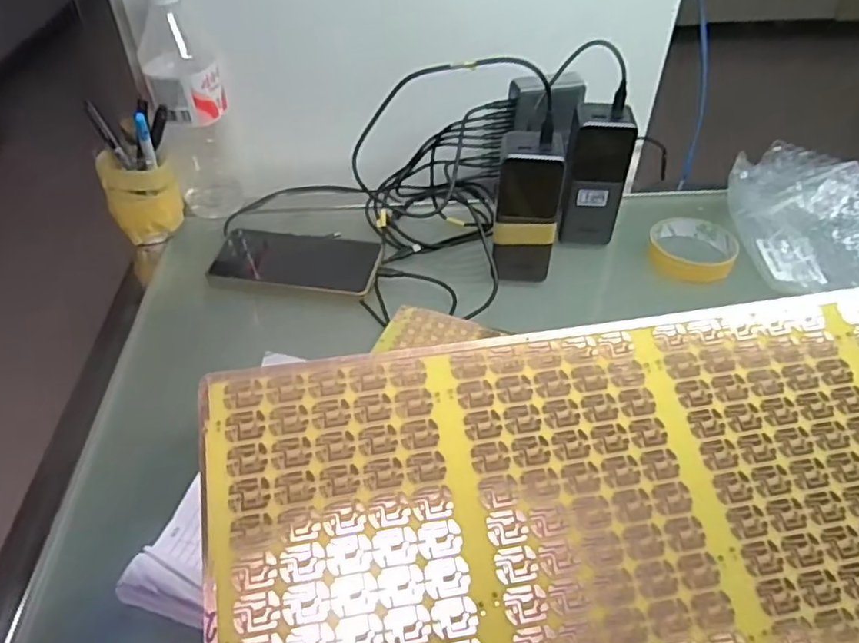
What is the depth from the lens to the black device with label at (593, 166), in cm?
59.3
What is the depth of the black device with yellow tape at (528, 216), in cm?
55.7
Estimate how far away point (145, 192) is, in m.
0.588
